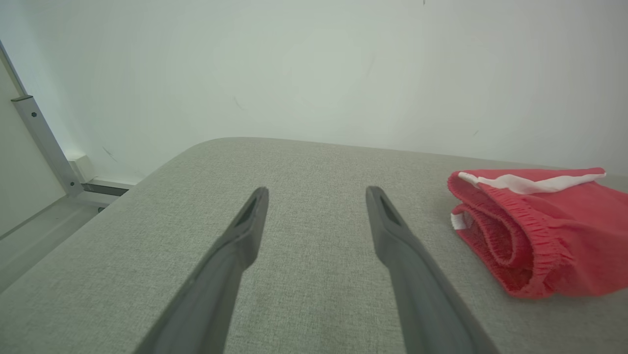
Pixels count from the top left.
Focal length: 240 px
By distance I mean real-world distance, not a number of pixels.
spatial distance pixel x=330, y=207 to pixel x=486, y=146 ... 0.523 meters
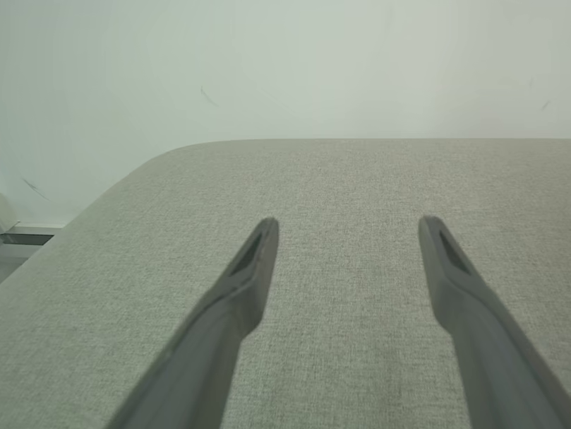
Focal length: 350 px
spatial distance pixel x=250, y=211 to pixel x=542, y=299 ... 0.238 meters
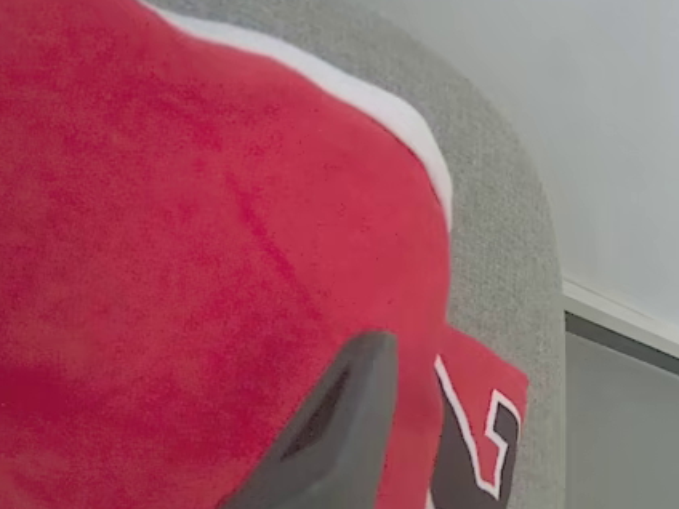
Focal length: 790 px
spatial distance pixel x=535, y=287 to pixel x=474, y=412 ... 0.086 meters
